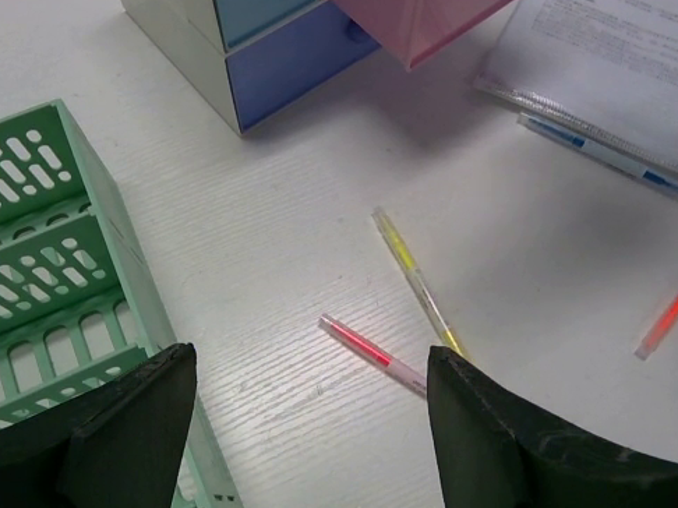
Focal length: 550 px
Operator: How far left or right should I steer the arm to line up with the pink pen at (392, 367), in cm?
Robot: 4.5 centimetres to the right.
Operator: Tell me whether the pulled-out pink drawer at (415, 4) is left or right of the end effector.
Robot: Right.
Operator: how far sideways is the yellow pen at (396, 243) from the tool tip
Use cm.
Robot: 5.1 centimetres to the right.
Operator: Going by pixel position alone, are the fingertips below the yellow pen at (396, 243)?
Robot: Yes.
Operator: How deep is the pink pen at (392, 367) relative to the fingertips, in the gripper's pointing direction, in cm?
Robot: 10.3 centimetres.
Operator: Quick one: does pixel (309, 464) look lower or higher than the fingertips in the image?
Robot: Lower.
